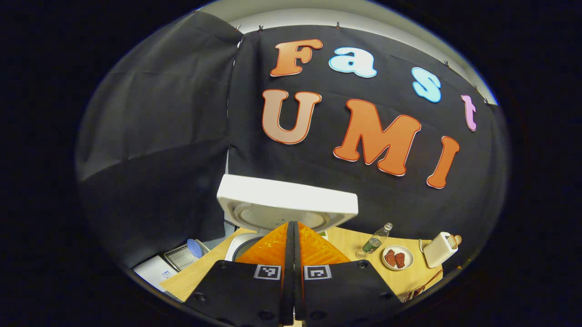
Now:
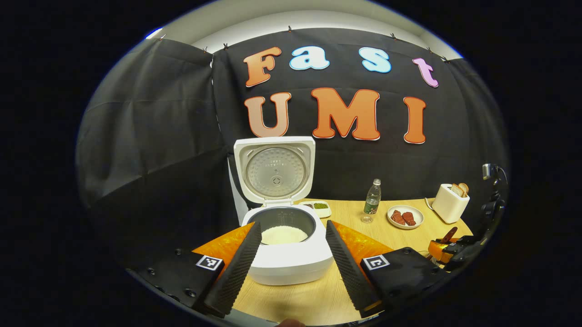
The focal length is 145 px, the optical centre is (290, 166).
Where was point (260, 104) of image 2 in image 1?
[281, 99]
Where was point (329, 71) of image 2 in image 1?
[374, 82]
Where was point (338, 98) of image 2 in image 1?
[376, 118]
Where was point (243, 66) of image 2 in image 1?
[273, 52]
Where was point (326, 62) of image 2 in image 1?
[373, 72]
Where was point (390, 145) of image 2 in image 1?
[411, 184]
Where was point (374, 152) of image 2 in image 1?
[392, 188]
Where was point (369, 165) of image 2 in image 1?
[382, 199]
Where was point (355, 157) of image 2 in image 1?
[370, 188]
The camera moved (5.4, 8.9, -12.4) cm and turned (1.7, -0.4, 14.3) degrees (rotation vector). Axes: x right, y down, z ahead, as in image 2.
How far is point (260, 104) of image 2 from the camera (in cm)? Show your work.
In image 1: (281, 99)
Lens distortion: too large to triangulate
Estimated depth ≈ 84.5 cm
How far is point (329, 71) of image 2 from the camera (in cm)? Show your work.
In image 1: (374, 82)
Lens distortion: too large to triangulate
Estimated depth ≈ 60.9 cm
